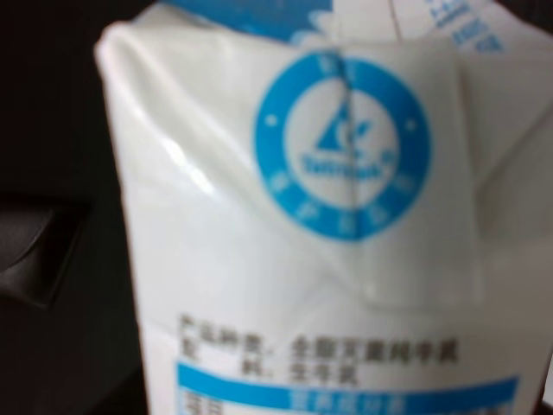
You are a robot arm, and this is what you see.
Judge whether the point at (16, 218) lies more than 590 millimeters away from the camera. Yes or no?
no
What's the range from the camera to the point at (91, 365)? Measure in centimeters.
approximately 36.5 centimeters
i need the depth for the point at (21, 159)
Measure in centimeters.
approximately 40.3 centimeters
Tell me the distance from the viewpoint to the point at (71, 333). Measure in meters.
approximately 0.371 meters
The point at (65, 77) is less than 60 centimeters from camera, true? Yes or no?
yes
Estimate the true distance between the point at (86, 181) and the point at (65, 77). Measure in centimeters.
approximately 8.9 centimeters
